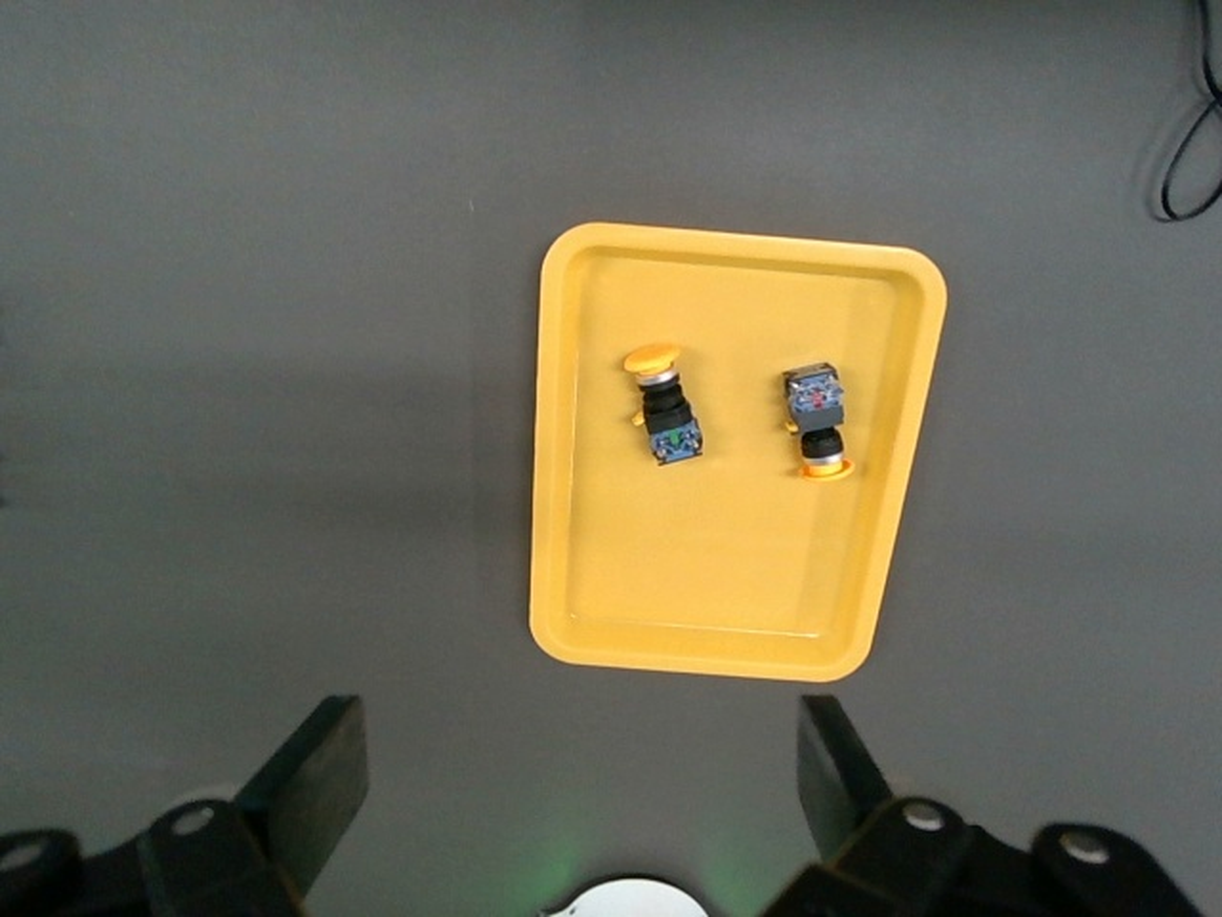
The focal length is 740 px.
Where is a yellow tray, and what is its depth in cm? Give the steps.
Location: (718, 562)
Endpoints: (711, 674), (748, 236)
Span in the image = √((748 - 711)² + (674 - 236)²) = 440 px
Actual span ≈ 33.2 cm
Depth = focal length × actual span / span in the image = 740 × 33.2 / 440 = 55.8 cm
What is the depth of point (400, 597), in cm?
60.0
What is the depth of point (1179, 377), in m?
0.517
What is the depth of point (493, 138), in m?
0.479
